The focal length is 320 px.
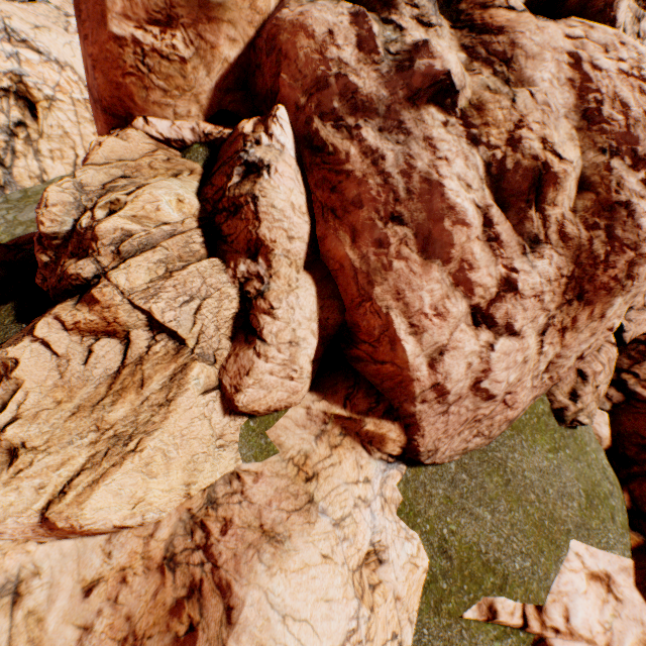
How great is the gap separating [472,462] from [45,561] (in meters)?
7.47

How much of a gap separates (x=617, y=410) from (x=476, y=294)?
586 cm

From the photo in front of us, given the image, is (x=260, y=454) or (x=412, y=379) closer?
(x=412, y=379)

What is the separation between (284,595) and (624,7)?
10844mm

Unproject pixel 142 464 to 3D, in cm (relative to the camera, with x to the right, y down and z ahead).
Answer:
(-284, 224, 509)

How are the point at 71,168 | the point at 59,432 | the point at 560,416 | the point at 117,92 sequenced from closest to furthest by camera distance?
the point at 59,432 → the point at 117,92 → the point at 560,416 → the point at 71,168

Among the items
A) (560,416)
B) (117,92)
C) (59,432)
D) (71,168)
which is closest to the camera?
(59,432)

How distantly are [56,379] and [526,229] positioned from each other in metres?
8.17

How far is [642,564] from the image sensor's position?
6.71 m

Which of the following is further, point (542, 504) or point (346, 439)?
point (542, 504)

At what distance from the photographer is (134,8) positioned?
5.52 meters

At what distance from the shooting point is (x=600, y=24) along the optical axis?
578 centimetres

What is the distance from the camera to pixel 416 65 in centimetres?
518

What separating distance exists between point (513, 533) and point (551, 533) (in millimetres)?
849

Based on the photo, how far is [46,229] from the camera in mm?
5355

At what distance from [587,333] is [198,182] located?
7.86 metres

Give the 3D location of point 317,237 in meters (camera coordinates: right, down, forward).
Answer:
(-0.11, -1.63, 6.16)

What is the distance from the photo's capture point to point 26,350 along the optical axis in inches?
207

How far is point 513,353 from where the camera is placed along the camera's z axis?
549cm

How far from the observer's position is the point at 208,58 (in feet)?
20.0

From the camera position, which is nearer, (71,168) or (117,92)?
(117,92)

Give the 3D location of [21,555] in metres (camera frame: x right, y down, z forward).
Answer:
(-4.61, 3.56, 4.94)

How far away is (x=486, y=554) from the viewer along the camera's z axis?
20.1ft
